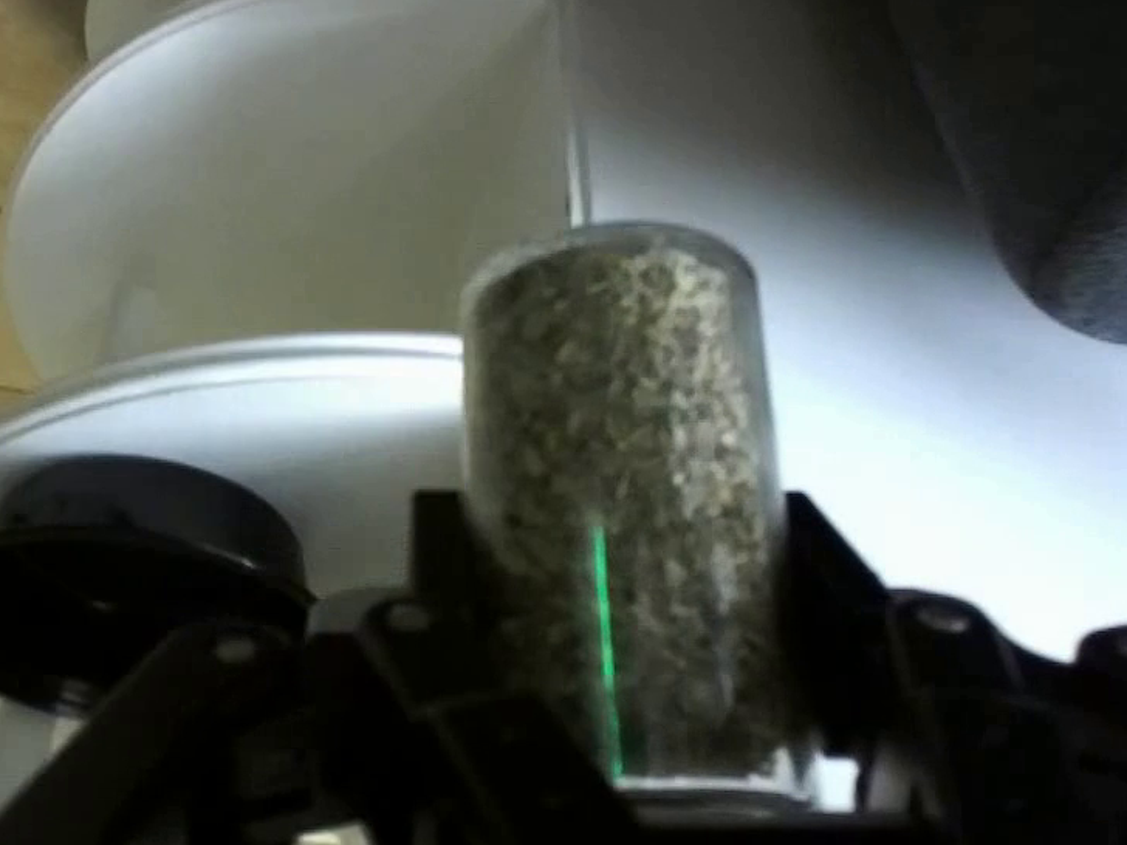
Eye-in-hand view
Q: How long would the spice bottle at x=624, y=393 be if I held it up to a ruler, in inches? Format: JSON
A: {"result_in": 2.9}
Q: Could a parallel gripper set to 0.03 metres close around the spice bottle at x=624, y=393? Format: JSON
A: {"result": false}
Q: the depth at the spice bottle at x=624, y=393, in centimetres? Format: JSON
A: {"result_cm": 14.9}
